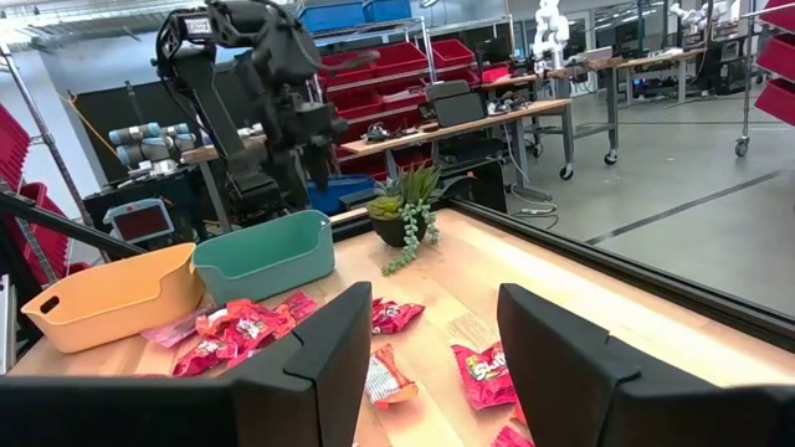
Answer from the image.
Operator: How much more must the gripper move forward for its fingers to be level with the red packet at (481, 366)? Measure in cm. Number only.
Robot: 17.7
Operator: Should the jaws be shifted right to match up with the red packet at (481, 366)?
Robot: yes
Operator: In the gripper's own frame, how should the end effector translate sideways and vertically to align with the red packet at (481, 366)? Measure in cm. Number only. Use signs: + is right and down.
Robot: [5.8, 17.2]
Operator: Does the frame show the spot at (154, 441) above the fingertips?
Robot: no
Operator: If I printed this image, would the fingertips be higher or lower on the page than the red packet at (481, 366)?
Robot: higher
